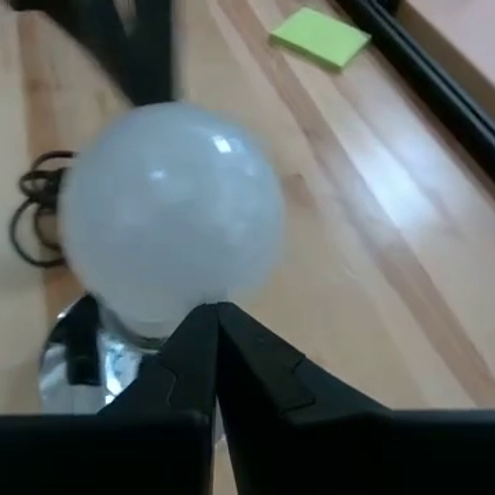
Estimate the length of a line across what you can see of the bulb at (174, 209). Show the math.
Physical span ≈ 6.4 cm
Endpoints: (72, 266), (266, 159)
Apparent span = √((266 - 72)² + (266 - 159)²) = 222 px
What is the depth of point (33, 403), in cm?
21.1
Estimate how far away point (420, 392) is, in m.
0.237
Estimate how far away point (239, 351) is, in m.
0.080
